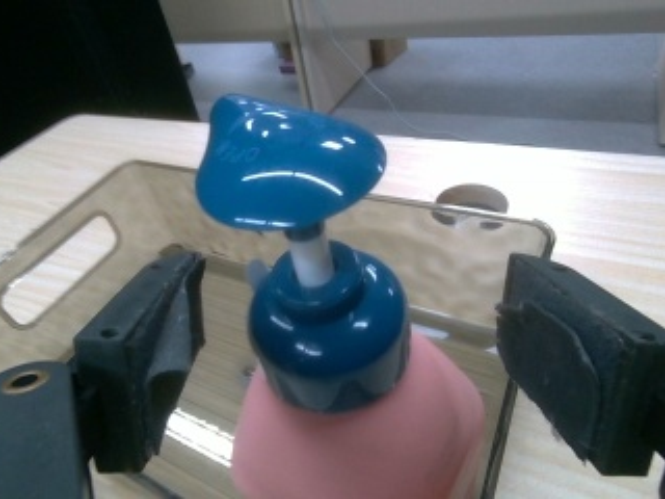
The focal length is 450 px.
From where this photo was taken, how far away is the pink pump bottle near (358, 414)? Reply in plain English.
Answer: The range from the camera to the pink pump bottle near (358, 414) is 10.4 centimetres.
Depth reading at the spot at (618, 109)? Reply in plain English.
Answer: The depth of the spot at (618, 109) is 168.3 centimetres.
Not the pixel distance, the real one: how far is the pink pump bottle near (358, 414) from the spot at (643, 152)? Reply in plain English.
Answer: The spot at (643, 152) lies at a distance from the pink pump bottle near (358, 414) of about 172.0 centimetres.
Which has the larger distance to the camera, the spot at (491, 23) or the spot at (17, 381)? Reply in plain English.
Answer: Comparing the spot at (17, 381) and the spot at (491, 23), the more distant object is the spot at (491, 23).
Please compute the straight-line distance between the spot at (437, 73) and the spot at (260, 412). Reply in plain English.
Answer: A string stretched from the spot at (437, 73) to the spot at (260, 412) would measure 225.4 centimetres.
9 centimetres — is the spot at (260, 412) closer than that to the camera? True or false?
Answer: False.
